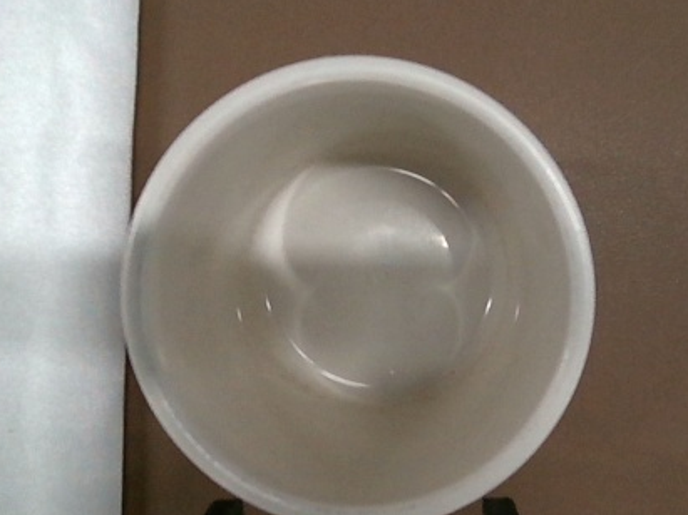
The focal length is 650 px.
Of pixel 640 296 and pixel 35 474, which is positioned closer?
pixel 640 296

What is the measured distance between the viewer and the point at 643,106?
8.02 inches

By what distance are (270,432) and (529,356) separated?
6.7cm

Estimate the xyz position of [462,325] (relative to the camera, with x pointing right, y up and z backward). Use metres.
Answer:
(0.039, -0.022, -0.209)

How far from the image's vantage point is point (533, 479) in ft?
0.688

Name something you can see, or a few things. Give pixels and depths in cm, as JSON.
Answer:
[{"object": "mug", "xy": [360, 288], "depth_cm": 21.3}]

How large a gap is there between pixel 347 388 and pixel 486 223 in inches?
2.78

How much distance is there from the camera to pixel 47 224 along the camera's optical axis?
22.4 centimetres

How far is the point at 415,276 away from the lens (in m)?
0.211

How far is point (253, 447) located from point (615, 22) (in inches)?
6.70

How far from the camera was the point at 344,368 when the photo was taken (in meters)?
0.214

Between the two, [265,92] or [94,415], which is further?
[94,415]

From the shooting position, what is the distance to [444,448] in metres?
0.155

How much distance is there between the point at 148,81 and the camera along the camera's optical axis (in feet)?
0.724

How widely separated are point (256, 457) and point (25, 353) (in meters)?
0.119

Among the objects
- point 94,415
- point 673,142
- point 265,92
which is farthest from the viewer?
point 94,415

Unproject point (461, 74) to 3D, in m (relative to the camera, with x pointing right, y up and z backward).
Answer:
(0.038, 0.059, -0.210)

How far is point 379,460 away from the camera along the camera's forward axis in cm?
16.3
